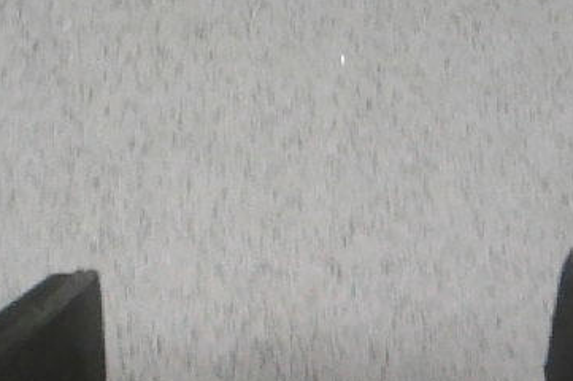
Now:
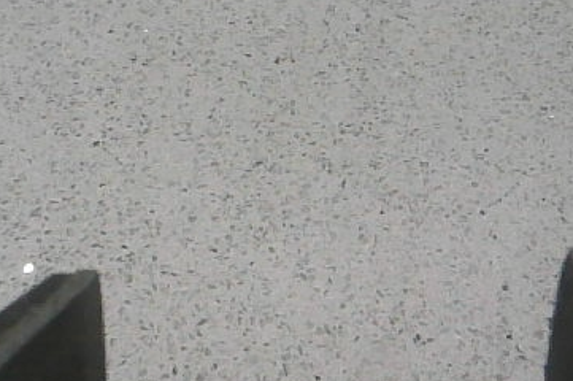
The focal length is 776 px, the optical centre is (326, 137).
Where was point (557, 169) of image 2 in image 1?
out of view
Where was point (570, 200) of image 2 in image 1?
out of view
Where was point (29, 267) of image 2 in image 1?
hidden
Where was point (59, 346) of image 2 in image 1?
on the gripper
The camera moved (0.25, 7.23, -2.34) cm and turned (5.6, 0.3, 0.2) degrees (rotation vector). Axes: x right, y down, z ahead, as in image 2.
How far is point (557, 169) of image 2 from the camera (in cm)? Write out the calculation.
Match in image 1: out of view, so can't triangulate
Estimated depth ≈ 33.0 cm
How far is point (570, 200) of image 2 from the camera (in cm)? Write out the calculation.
Match in image 1: out of view, so can't triangulate
Estimated depth ≈ 32.1 cm
